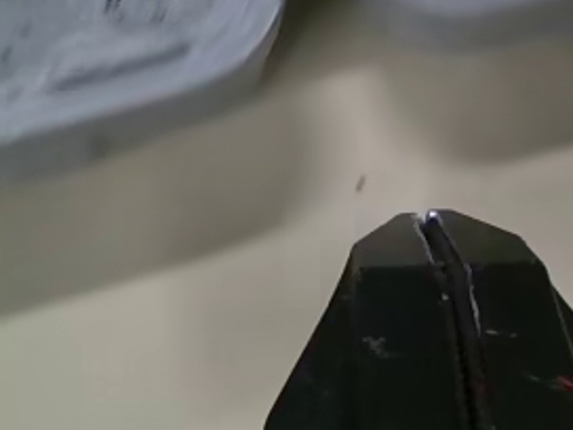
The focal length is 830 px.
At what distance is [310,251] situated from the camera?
0.370 feet

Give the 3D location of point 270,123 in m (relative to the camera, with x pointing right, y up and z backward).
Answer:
(-0.002, 0.013, -0.117)

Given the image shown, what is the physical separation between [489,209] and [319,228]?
0.024 meters

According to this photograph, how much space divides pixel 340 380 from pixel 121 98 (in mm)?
44

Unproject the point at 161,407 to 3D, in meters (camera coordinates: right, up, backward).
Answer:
(-0.016, -0.024, -0.107)

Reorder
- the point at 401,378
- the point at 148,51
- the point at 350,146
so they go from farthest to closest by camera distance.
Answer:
the point at 350,146
the point at 148,51
the point at 401,378

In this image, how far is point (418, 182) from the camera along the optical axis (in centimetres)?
11.5

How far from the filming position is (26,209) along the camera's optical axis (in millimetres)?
113

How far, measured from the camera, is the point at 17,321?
109mm

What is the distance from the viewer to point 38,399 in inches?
4.21

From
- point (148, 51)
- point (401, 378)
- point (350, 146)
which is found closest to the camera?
point (401, 378)

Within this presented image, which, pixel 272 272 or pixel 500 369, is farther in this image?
pixel 272 272

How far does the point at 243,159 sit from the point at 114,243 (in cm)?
2.1

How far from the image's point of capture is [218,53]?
3.84 inches

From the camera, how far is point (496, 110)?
11.8cm

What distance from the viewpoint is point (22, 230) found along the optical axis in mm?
112

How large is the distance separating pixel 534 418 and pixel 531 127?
2.55 inches

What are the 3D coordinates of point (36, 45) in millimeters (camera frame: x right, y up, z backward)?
(-32, 22, -108)

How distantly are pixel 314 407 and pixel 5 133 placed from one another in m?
0.050

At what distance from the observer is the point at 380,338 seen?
0.069 metres

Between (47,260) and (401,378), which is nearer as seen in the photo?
(401,378)
